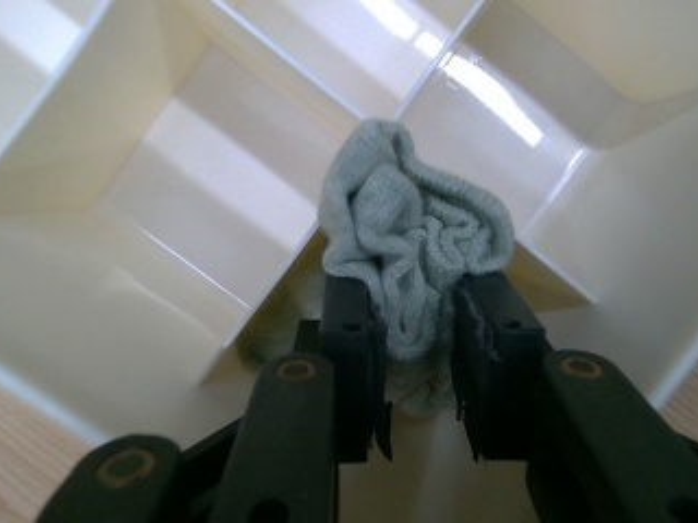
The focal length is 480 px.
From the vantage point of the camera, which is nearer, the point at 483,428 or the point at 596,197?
the point at 483,428

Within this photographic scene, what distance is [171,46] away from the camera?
12.1 centimetres

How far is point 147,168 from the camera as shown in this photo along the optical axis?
141 mm

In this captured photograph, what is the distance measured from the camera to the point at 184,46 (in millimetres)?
126

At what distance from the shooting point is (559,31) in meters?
0.133

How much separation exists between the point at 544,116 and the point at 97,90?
0.119m

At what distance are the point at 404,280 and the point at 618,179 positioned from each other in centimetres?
7.7

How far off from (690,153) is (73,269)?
0.141 meters

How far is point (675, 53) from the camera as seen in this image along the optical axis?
11.2cm

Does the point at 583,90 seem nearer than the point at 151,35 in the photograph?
No

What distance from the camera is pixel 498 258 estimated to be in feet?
0.299

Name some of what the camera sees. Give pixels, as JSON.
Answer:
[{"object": "crumpled grey sock", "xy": [413, 234]}]

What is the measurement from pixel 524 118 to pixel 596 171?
0.087ft

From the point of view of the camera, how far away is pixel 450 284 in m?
0.090

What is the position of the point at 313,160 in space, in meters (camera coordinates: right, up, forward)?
(-0.010, 0.030, 0.141)

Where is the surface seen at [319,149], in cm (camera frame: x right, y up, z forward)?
(-0.8, 3.3, 14.1)

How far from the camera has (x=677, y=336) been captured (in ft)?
0.247
